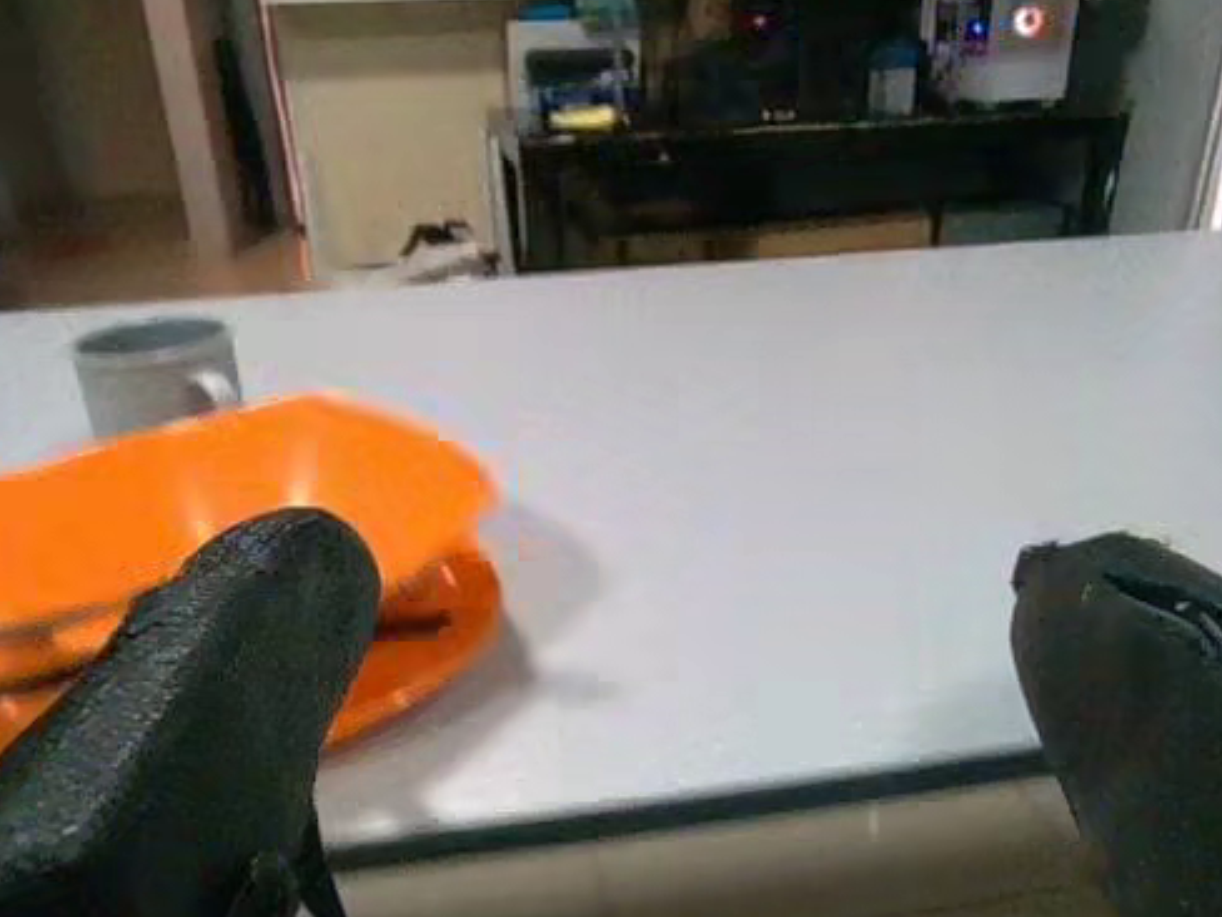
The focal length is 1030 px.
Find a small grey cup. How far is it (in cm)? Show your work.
Pixel: (148, 369)
Endpoints: (80, 389), (233, 351)
Size in the image = sqrt((233 - 80)**2 + (389 - 351)**2) = 158 px
Actual size ~ 7.3 cm
Distance from the camera = focal length * actual size / size in the image = 1030 * 7.3 / 158 = 47.6 cm
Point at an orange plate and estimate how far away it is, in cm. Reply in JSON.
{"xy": [406, 662], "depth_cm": 36.8}
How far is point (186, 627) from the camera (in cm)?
7.2
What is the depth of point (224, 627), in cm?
7.3
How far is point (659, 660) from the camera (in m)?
0.384
